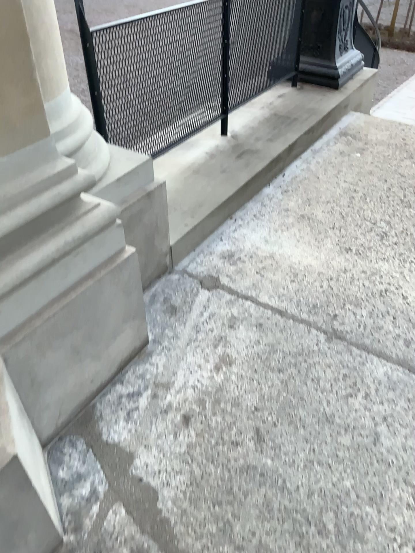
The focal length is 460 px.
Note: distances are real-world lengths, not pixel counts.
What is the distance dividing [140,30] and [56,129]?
0.99 meters

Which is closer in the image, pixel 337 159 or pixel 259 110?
pixel 337 159

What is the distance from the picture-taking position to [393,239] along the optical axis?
242cm

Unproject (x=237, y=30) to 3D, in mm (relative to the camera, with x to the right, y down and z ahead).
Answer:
(186, -1436, 2756)

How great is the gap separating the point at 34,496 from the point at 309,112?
10.4 feet

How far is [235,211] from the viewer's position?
2578 mm

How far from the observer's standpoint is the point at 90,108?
196 centimetres

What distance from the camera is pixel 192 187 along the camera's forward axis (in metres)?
2.59

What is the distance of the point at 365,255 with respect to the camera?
232cm

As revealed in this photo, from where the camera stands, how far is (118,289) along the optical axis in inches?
61.0

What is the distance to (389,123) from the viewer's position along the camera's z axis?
147 inches

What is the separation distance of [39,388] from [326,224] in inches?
69.4

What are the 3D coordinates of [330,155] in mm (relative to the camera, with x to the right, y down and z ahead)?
(875, -811, 3254)

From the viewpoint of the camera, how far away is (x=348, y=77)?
4.04 m

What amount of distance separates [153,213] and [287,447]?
1046mm

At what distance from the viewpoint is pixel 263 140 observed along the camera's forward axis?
3.07 m

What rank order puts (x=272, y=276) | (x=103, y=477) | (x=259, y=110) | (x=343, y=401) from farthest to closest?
(x=259, y=110), (x=272, y=276), (x=343, y=401), (x=103, y=477)

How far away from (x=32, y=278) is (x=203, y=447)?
772 millimetres

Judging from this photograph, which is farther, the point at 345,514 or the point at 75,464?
the point at 75,464

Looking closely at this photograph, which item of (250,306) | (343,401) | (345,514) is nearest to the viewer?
(345,514)

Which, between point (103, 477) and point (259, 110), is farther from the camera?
point (259, 110)

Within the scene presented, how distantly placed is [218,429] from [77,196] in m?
0.89

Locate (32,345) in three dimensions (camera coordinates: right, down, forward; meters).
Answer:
(-0.48, 0.21, 1.28)
